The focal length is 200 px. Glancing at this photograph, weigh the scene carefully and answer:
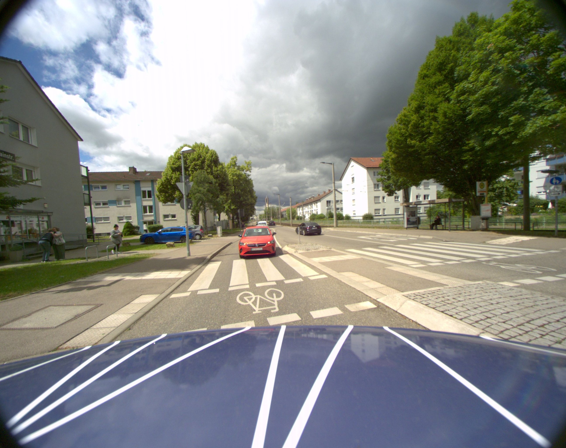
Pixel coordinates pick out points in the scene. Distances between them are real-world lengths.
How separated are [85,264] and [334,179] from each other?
26.5 m

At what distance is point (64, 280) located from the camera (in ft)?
19.8

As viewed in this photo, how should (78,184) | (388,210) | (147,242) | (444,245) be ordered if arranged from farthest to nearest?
1. (388,210)
2. (78,184)
3. (147,242)
4. (444,245)

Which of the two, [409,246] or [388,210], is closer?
[409,246]

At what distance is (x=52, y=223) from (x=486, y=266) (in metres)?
24.8

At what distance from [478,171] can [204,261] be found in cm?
1902

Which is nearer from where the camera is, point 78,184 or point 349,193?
point 78,184

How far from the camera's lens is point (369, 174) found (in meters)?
42.3

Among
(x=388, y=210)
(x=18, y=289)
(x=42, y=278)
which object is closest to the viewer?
(x=18, y=289)

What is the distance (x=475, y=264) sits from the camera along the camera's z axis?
6670mm

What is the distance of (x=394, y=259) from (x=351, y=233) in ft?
43.3

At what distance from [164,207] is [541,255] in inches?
1590

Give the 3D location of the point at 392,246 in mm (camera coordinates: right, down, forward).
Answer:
(5979, 1123, 10940)

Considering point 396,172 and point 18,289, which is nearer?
point 18,289

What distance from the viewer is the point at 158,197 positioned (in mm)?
28693

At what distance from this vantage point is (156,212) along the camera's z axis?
3398 centimetres

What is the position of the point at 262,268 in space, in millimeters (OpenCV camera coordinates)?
(-825, 1581, 7540)

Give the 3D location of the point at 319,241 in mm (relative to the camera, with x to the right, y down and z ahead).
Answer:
(2639, 1151, 14885)

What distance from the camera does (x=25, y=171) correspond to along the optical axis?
13446 mm

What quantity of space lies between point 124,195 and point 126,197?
0.54m

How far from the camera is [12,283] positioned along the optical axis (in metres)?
6.29

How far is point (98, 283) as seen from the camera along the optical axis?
5.84m

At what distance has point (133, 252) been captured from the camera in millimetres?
12718
